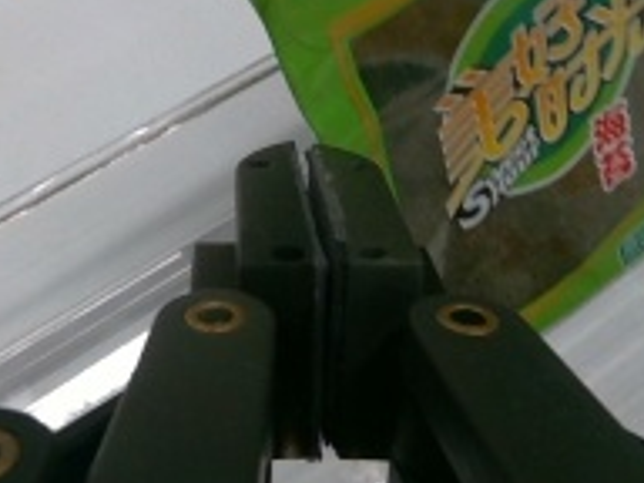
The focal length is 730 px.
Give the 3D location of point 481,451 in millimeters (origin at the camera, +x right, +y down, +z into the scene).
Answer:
(13, 18, 63)

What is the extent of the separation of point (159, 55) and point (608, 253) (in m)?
0.134

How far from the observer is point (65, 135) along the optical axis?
0.203 m

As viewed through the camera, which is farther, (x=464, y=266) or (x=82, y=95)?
(x=82, y=95)

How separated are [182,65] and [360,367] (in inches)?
5.93

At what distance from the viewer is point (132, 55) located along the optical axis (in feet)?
0.696

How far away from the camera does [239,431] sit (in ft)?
0.202

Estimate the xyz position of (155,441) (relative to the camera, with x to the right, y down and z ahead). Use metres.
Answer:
(-0.014, 0.016, 0.060)

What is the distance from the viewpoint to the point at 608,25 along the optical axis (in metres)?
0.147

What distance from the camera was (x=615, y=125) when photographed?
0.164 meters

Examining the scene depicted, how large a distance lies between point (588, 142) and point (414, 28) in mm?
61

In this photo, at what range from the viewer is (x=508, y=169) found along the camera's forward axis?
0.153 metres

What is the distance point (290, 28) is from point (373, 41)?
1.7cm

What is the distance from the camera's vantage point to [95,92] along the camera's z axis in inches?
8.16

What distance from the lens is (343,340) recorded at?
86mm

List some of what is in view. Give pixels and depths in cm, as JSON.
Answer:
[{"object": "packet", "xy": [528, 58], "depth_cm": 14.0}]

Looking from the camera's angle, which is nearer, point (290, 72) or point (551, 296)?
point (290, 72)

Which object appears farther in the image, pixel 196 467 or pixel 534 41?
pixel 534 41
